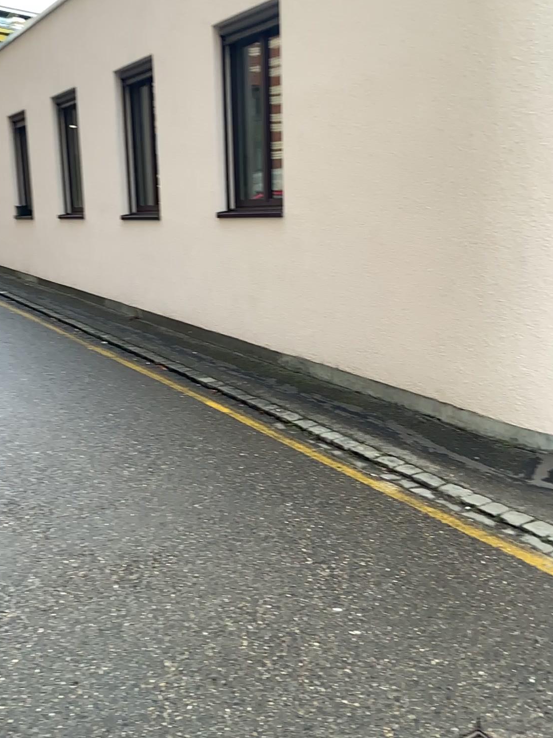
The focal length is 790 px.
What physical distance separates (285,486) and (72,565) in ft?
4.47

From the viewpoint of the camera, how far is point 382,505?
413 cm

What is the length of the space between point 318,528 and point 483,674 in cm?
126

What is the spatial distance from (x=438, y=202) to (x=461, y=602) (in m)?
2.71

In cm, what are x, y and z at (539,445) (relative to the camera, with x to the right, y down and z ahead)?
(157, 46, 482)

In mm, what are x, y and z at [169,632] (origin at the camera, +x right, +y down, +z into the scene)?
(-384, 946, 2866)

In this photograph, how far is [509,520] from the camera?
3.97 m

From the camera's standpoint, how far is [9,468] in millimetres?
4414

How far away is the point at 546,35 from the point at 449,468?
2.49 meters

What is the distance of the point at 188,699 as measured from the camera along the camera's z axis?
2.49 m

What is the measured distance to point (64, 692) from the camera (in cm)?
250

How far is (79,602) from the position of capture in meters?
3.04

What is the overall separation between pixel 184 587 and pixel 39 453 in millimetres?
1844

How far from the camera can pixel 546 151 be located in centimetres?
454

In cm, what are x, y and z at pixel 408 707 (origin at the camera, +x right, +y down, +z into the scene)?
(41, 104, 250)

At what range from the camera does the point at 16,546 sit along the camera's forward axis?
3489mm

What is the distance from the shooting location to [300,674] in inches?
105
